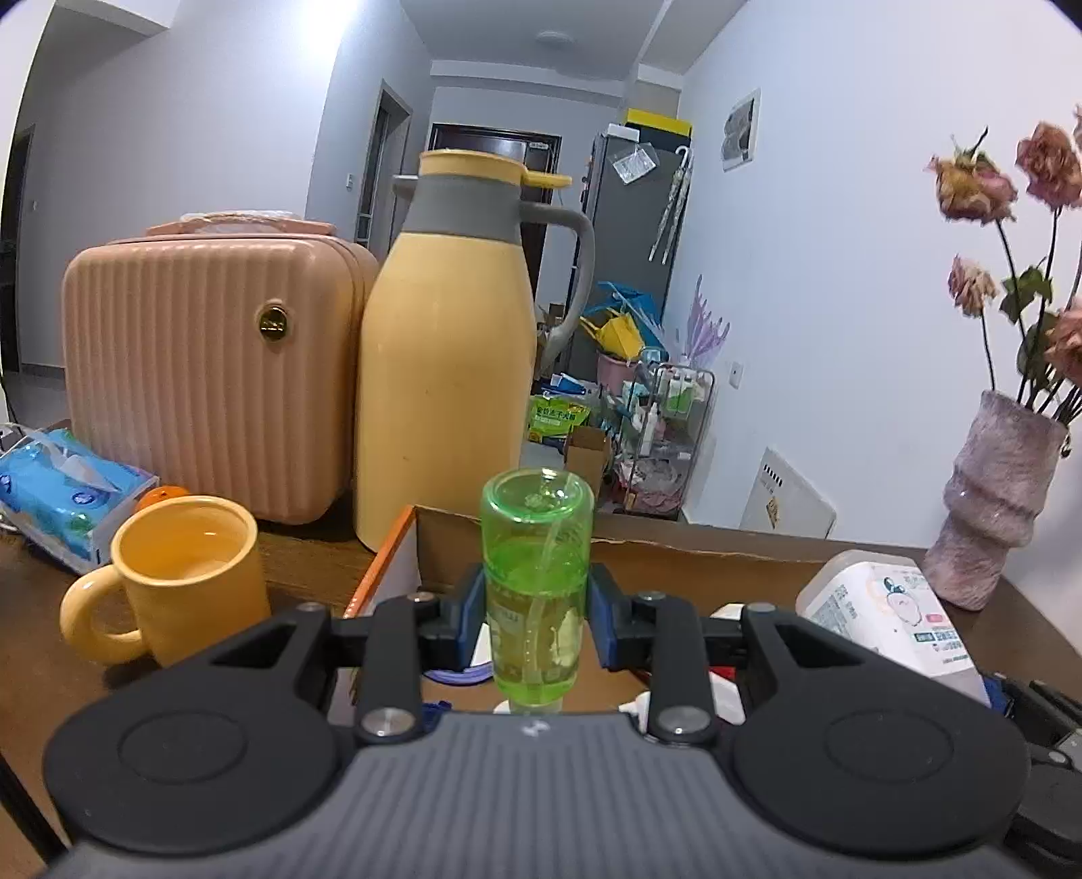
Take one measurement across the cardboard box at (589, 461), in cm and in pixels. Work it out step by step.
True span ≈ 18.5 cm
Opposite edges: (564, 454), (606, 466)
Span in pixels = √((606 - 564)² + (466 - 454)²) = 44 px
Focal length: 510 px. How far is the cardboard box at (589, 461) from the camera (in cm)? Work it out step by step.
Distance from the camera = focal length × true span / span in pixels = 510 × 18.5 / 44 = 214.4 cm
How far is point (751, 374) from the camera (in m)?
1.62
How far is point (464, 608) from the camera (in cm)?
10.9
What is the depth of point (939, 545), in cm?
46.0
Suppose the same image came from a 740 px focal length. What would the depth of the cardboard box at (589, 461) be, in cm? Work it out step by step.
Distance from the camera = focal length × true span / span in pixels = 740 × 18.5 / 44 = 311.1 cm
